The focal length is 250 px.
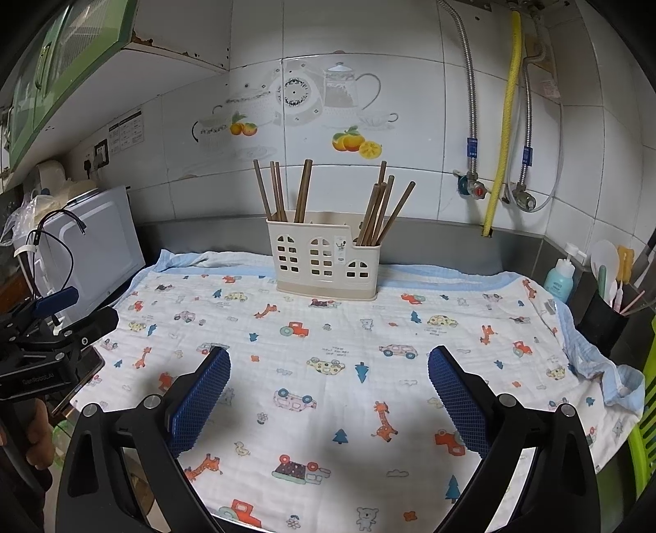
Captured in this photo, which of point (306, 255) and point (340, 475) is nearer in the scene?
point (340, 475)

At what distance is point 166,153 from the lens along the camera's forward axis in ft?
1.619

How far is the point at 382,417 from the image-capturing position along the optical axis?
0.257 metres

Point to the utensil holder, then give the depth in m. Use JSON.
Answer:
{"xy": [324, 256], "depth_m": 0.422}

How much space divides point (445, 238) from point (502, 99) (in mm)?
359

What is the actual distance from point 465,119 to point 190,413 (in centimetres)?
59.5

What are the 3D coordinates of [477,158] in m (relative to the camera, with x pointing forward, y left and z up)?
(0.421, -0.319, 0.257)

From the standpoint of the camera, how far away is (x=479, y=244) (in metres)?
0.500

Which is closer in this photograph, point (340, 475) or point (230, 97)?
point (340, 475)

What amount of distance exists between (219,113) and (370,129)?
1.096ft

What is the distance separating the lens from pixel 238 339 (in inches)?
14.62

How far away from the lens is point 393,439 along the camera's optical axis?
230 mm

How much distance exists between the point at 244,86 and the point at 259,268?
0.418 metres

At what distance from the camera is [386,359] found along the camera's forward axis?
336mm

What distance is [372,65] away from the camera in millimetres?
361

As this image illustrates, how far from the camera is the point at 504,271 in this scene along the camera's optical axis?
519 millimetres

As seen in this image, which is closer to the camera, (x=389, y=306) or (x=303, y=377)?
(x=303, y=377)

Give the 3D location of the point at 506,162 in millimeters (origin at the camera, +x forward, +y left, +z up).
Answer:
(390, -378, 246)

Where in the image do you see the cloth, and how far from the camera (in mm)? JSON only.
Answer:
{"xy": [328, 369], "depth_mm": 324}
